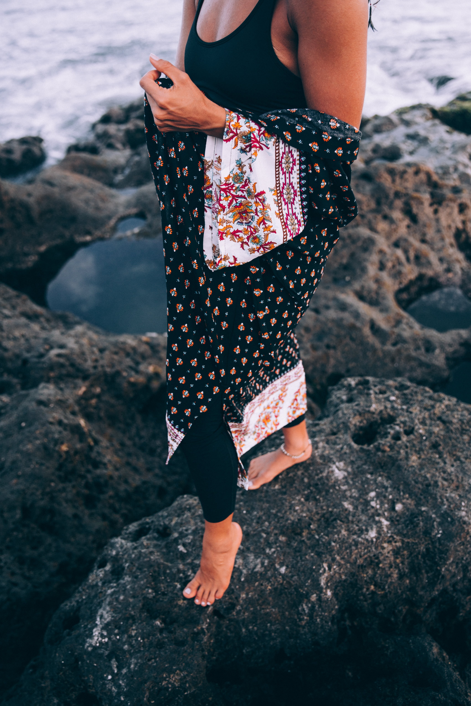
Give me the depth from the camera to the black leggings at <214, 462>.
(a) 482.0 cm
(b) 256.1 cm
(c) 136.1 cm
(c)
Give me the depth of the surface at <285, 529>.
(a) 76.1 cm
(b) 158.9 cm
(b)
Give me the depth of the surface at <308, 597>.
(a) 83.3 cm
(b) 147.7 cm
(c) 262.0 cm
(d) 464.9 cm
(b)
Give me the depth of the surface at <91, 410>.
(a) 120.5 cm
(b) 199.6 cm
(b)
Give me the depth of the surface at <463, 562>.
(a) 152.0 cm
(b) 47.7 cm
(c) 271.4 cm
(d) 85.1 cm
(a)
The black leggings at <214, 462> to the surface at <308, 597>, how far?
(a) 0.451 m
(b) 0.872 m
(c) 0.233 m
(a)
